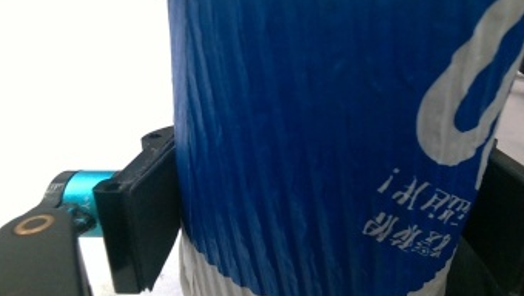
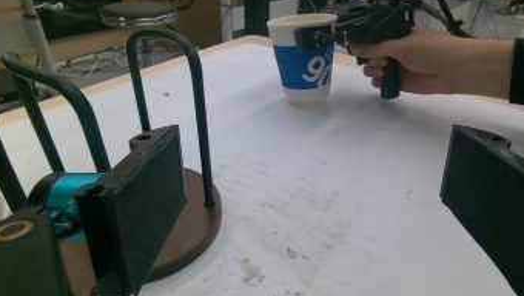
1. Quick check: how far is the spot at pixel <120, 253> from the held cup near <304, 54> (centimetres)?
Approximately 33.3 centimeters.
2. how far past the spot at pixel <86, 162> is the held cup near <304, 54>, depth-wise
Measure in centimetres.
5.2 centimeters farther.
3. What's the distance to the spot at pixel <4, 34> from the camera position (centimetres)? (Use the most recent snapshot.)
About 163.3 centimeters.
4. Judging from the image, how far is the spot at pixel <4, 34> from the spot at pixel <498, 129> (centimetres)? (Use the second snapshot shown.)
Approximately 201.6 centimeters.
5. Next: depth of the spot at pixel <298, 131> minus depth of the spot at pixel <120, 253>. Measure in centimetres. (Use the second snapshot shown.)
The gap is 29.7 centimeters.
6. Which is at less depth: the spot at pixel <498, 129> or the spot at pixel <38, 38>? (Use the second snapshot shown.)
Going with the spot at pixel <498, 129>.
